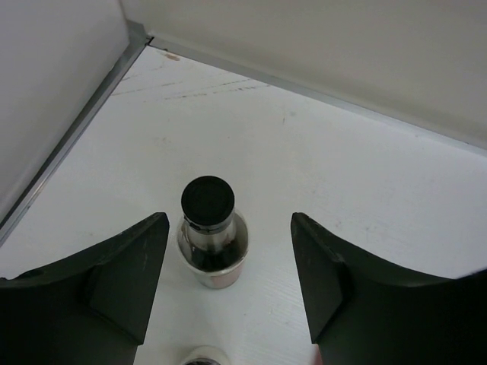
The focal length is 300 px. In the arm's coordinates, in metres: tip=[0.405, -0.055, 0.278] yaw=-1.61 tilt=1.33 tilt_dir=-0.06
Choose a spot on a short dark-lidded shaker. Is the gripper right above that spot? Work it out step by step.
Short dark-lidded shaker: pixel (211, 230)
Where the gripper would land: (222, 261)
Offset right in the image ≈ -0.008 m
Offset up in the image ≈ 0.005 m
Image right, in the arm's axes = (cos(yaw), sin(yaw)) = (cos(-1.61), sin(-1.61)) = (-0.039, -0.999)
Image up, in the arm's axes = (-sin(yaw), cos(yaw)) = (0.999, -0.039)
Move = offset right × image right + offset up × image up = -0.008 × (-0.039, -0.999) + 0.005 × (0.999, -0.039) = (0.005, 0.008) m
Goal = tip + move = (0.405, -0.055) + (0.005, 0.008) = (0.410, -0.047) m
Length of the move = √(0.005² + 0.008²) = 0.009 m
Lined up (within 0.02 m)? 0.009 < 0.02, so yes
